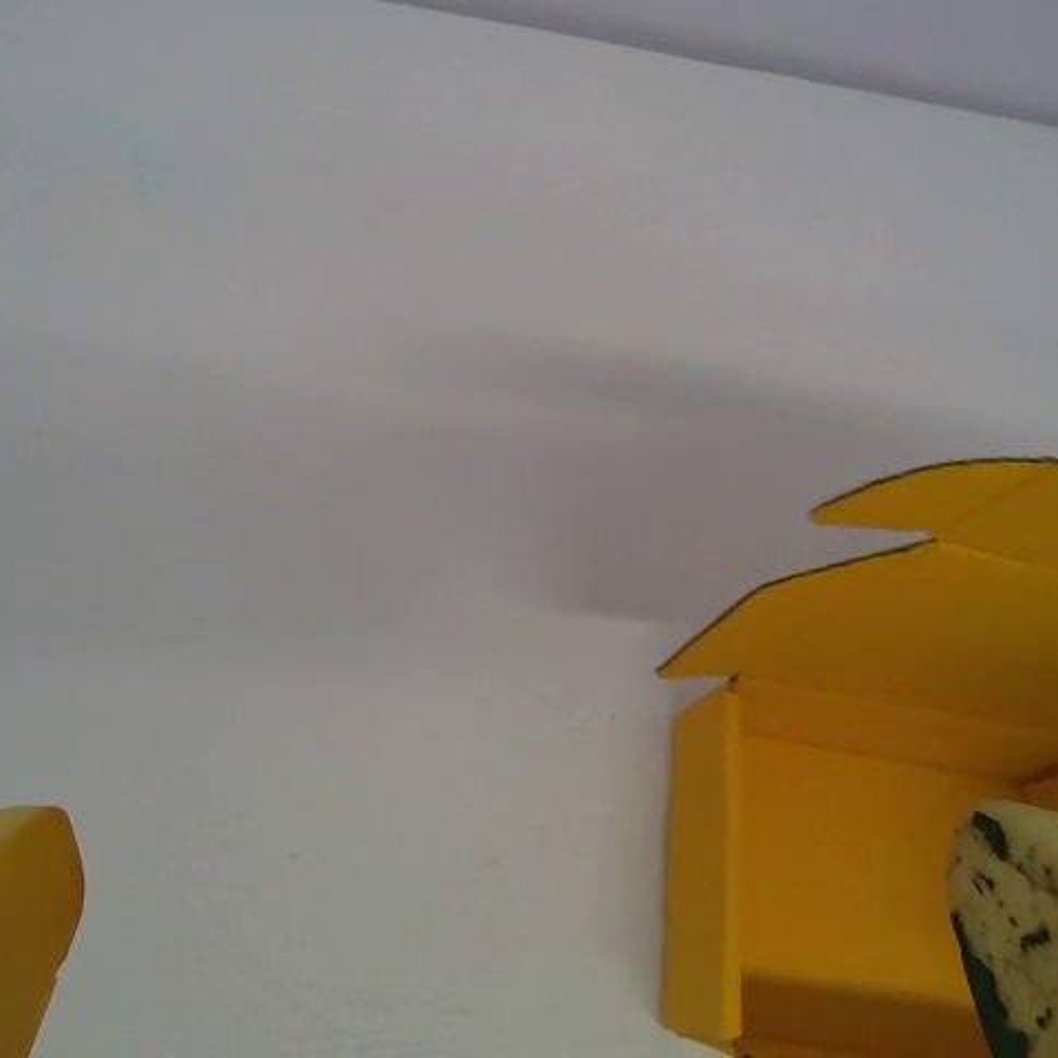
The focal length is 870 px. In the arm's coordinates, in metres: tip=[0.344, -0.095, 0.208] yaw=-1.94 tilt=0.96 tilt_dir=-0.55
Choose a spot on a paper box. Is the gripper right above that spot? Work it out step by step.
Paper box: pixel (922, 682)
Going straight down, the gripper lands at: (362, 929)
Gap right in the picture ~ 0.161 m
Gap up in the picture ~ 0.070 m
Picture right, in the arm's axes = (cos(yaw), sin(yaw)) = (cos(-1.94), sin(-1.94)) = (-0.361, -0.933)
Picture up, in the arm's axes = (-sin(yaw), cos(yaw)) = (0.933, -0.361)
Move = gap right * picture right + gap up * picture up = 0.161 * (-0.361, -0.933) + 0.070 * (0.933, -0.361) = (0.007, -0.175) m
Target = tip + move = (0.344, -0.095) + (0.007, -0.175) = (0.351, -0.270) m
Length of the move = sqrt(0.007**2 + (-0.175)**2) = 0.175 m
Lined up (within 0.02 m)? 0.175 >= 0.02, so no
